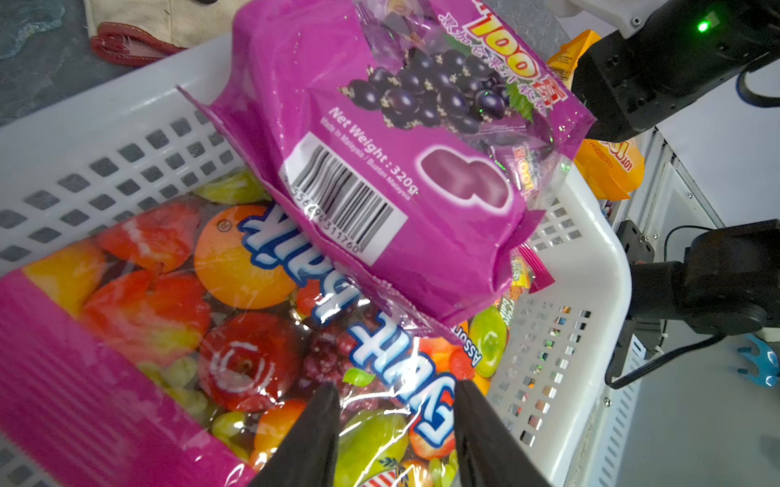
How far up or down in the gripper frame must the TCP shift to be aligned with the basket at (x=118, y=149)? Roughly is fine.
up 0.07 m
How far up or down in the gripper frame must the TCP shift to be aligned with the fruit bag at (x=399, y=120)? Roughly is fine.
up 0.08 m
does the gripper need to shift left to line up with the basket at (x=118, y=149)
(Y/N)
Y
Given the gripper's current pointing direction, how far ahead of the fingertips is the basket at (x=118, y=149)? Roughly is fine.
0.05 m
Along the approach axis only, how far from the fingertips to the fruit bag at (x=399, y=120)? Roughly is fine.
0.05 m
